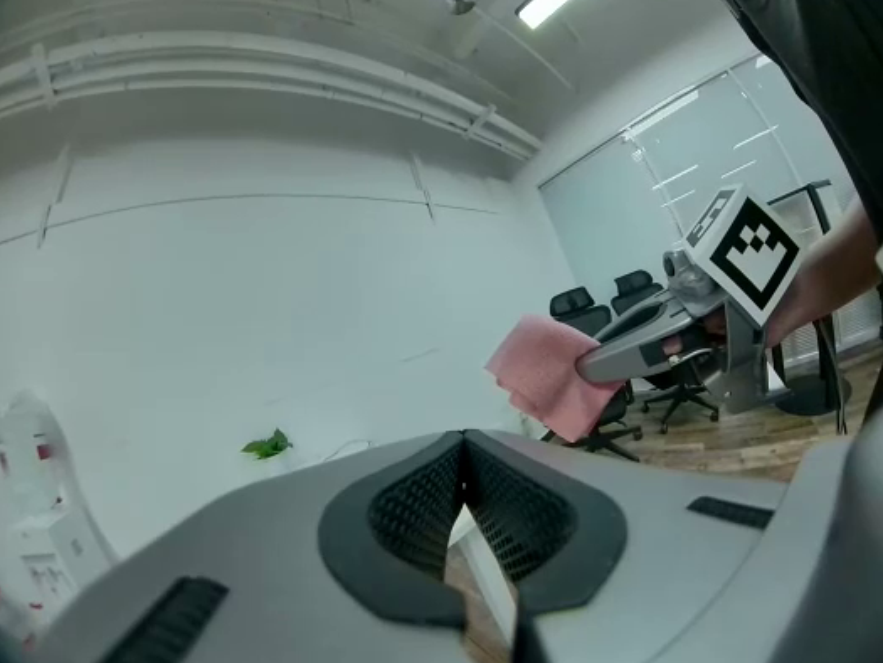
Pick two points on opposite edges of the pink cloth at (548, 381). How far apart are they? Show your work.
Physical span ≈ 8.8 cm
Edge pixels: (526, 413), (583, 333)
Apparent span = sqrt((583 - 526)^2 + (413 - 333)^2) = 98 px
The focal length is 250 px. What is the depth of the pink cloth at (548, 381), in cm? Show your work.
Distance from the camera = focal length * physical span / apparent span = 250 * 8.8 / 98 = 22.4 cm
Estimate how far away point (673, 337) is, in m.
0.153
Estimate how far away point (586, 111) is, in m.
1.994
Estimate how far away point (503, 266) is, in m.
2.258
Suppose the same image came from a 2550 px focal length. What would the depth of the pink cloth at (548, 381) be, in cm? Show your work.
Distance from the camera = focal length * physical span / apparent span = 2550 * 8.8 / 98 = 229.0 cm
